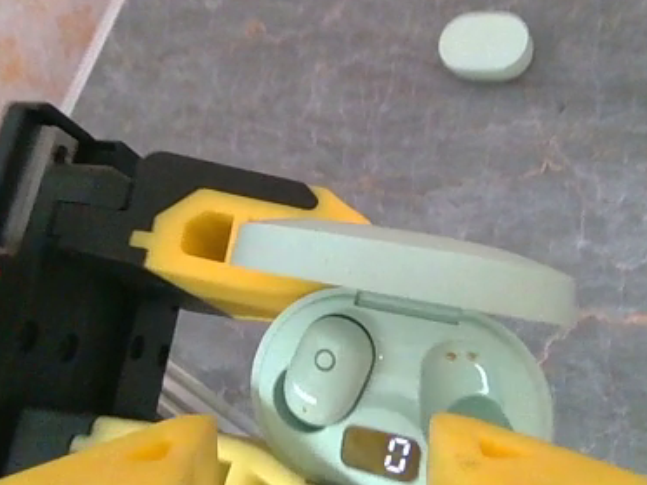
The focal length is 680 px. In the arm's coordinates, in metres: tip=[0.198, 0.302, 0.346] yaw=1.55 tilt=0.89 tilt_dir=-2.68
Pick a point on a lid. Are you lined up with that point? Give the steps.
Lid: pixel (371, 258)
Where the gripper would land if lowered straight down: (626, 412)
Gap right in the picture ≈ 0.005 m, after correcting for the viewing angle (in raw pixels, the point is left of the landing spot)
Gap up in the picture ≈ 0.026 m
Picture right, in the arm's axes = (cos(yaw), sin(yaw)) = (cos(1.55), sin(1.55)) = (0.021, 1.000)
Picture up, in the arm's axes = (-sin(yaw), cos(yaw)) = (-1.000, 0.021)
Move = gap right × picture right + gap up × picture up = 0.005 × (0.021, 1.000) + 0.026 × (-1.000, 0.021) = (-0.026, 0.006) m
New position = tip + move = (0.198, 0.302) + (-0.026, 0.006) = (0.172, 0.308) m
Length of the move = √((-0.026)² + 0.006²) = 0.027 m
Lined up (within 0.02 m)? 0.027 ≥ 0.02, so no
